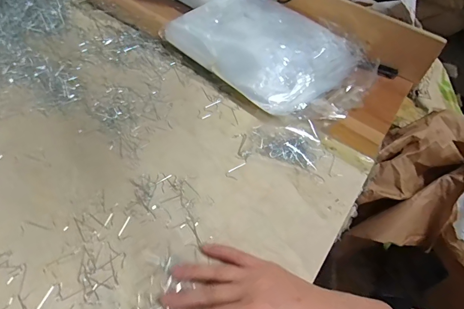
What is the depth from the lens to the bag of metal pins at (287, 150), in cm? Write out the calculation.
Edge pixels: (253, 129), (325, 154)
Real size across the view ≈ 10.4 cm
Size in the image = sqrt((325 - 253)^2 + (154 - 129)^2) = 76 px
Focal length ≈ 340 px
Distance from the camera = focal length * real size / size in the image = 340 * 10.4 / 76 = 46.5 cm
